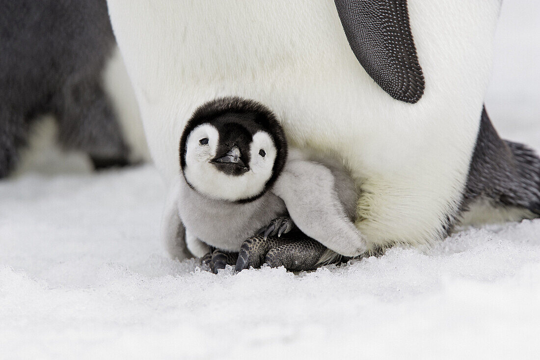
Prompt: Give me the width of the emperor penguin chick, please. (Unit: millimetres) Answer in JSON.
Response: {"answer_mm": 138}

